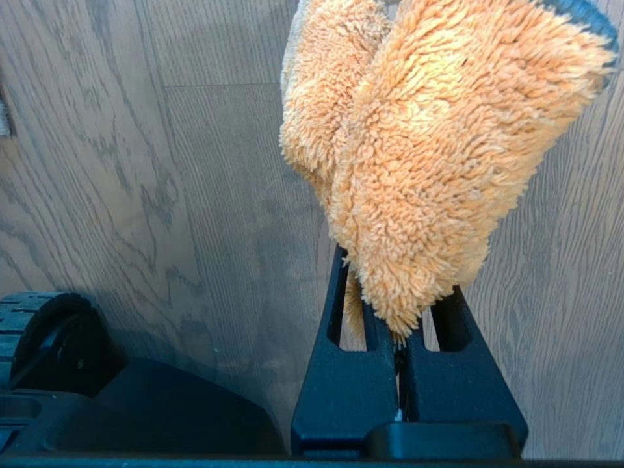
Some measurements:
The image puts the spot at pixel (528,305) at a depth of 0.464 meters.
Relative to the camera, the spot at pixel (237,137) sits at a depth of 0.413 meters.
From the spot at pixel (527,239) to the spot at pixel (205,181) it is 0.344 meters.
Measured in 3D, the distance from the spot at pixel (528,231) to the spot at pixel (528,305) is 0.098 meters.
The estimated depth of the spot at pixel (527,239) from the camera is 0.429 meters.
Along the camera's viewing axis, the spot at pixel (46,415) is 0.345 meters out.
A string stretched from the spot at pixel (560,260) to the spot at pixel (237,137) would measure 0.368 meters.
From the viewpoint of this photo, the spot at pixel (560,260) is 0.436 meters away.
